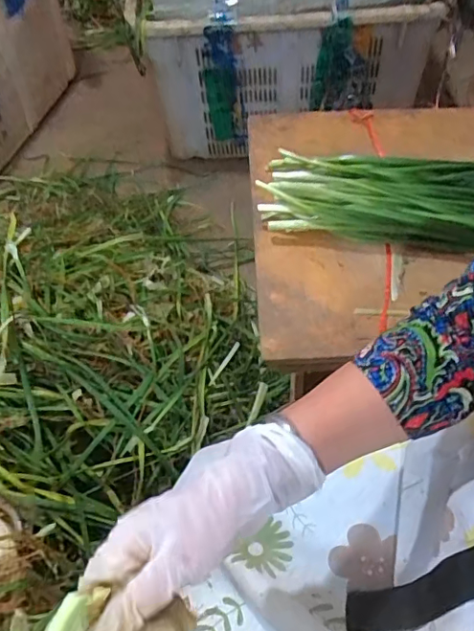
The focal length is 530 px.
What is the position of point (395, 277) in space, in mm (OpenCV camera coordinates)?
(173, -41, 581)

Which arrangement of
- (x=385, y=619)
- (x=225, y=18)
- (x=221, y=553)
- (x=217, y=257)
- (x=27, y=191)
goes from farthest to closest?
1. (x=27, y=191)
2. (x=217, y=257)
3. (x=225, y=18)
4. (x=385, y=619)
5. (x=221, y=553)

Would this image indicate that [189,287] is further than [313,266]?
Yes

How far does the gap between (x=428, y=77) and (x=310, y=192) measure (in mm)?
804

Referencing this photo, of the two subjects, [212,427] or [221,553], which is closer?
[221,553]

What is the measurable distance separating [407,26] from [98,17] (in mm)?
897

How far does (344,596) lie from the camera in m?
0.432

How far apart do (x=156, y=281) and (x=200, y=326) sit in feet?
0.388

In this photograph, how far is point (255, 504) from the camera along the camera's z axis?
310 mm

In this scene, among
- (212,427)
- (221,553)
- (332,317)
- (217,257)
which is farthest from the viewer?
(217,257)

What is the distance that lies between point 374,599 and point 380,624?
0.73 inches

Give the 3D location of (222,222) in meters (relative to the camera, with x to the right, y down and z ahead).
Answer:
(-0.032, -0.212, 1.239)

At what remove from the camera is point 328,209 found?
0.603 meters

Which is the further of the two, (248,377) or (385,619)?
(248,377)

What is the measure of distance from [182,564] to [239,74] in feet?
3.465

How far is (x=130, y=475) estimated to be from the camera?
0.832m

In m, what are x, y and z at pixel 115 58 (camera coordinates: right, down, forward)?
(-0.332, -0.702, 1.511)

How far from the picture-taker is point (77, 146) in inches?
53.93

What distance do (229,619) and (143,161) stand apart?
114.4 cm

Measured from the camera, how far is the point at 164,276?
1021 mm

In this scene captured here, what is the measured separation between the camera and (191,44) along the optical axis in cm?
105.9

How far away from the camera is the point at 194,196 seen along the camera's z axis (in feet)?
4.206

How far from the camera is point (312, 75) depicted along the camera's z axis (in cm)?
116.1
